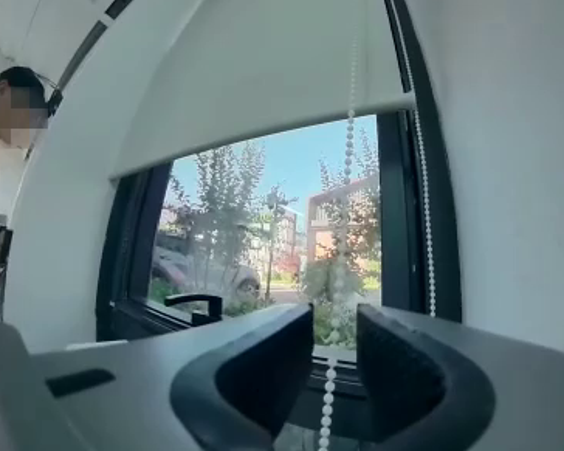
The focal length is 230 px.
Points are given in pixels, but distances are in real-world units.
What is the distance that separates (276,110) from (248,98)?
0.076 m

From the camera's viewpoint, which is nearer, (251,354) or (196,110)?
(251,354)

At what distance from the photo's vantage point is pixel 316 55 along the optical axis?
0.309 m

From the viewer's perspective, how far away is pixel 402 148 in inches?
10.68

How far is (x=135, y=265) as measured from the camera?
59.6cm

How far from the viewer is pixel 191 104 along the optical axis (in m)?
0.449

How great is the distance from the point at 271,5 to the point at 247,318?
2.148ft

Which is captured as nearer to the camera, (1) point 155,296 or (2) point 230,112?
(2) point 230,112

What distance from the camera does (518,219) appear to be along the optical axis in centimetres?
15.0

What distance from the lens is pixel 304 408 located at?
0.286m

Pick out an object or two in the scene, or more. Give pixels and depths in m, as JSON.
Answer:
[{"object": "blind", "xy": [254, 50], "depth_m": 0.395}]

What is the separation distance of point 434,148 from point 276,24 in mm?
426

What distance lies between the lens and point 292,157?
0.447 m

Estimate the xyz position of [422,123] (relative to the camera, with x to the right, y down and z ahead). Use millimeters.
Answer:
(160, -118, 223)

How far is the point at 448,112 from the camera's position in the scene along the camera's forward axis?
201mm

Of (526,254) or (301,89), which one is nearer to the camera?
(526,254)

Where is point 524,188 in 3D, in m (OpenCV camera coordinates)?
(0.226, -0.029, 0.147)

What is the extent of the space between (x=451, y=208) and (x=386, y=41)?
25.9cm
